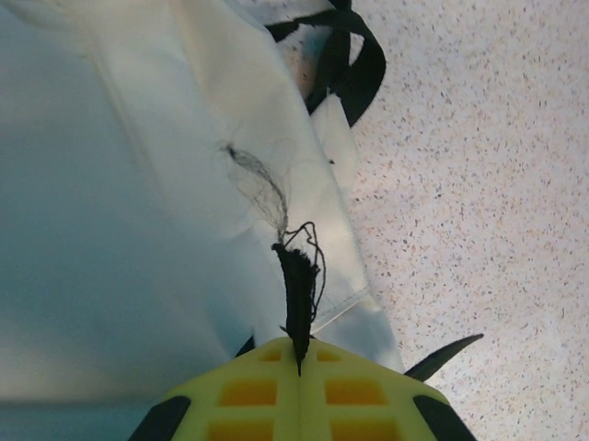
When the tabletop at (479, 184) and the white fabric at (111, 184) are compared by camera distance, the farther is the tabletop.
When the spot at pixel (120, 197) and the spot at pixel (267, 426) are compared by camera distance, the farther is the spot at pixel (120, 197).
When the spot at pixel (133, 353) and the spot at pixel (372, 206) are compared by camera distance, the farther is the spot at pixel (372, 206).
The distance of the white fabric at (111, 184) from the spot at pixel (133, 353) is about 82 millimetres.
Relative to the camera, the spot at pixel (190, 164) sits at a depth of 181 millimetres.
